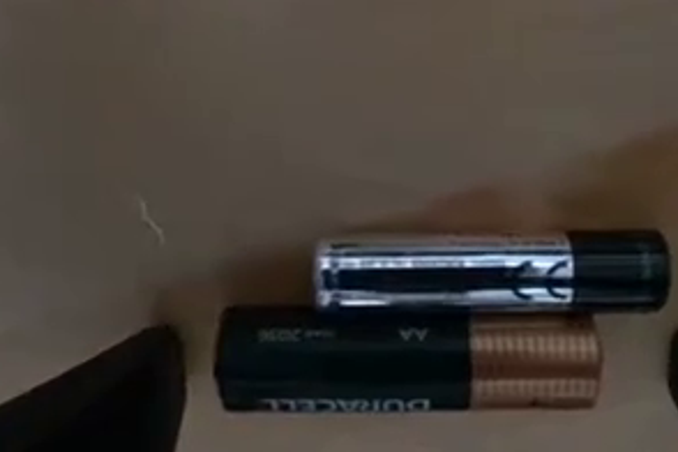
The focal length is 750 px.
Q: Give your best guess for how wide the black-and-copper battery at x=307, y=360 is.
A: Approx. 12 mm.
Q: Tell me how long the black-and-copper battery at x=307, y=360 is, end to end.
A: Approx. 45 mm.
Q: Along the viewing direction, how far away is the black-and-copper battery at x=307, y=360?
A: Approx. 88 mm.
